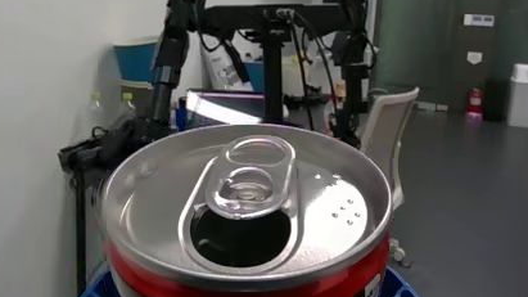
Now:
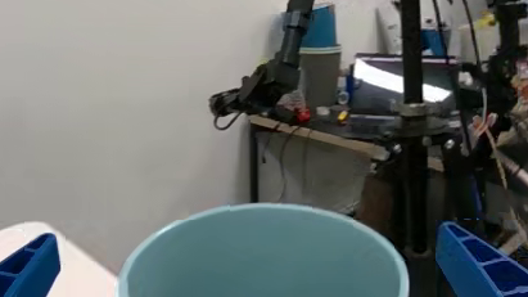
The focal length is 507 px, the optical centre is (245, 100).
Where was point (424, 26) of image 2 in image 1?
[244, 59]
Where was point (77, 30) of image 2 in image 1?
out of view
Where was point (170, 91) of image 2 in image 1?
out of view
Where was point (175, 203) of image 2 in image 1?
out of view
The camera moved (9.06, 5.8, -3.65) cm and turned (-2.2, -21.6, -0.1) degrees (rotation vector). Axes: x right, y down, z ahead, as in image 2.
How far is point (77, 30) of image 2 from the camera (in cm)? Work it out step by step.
Match in image 1: out of view, so can't triangulate
Depth by eye: about 141.5 cm
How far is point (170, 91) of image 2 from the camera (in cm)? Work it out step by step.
Match in image 1: out of view, so can't triangulate
Depth by eye: about 166.4 cm
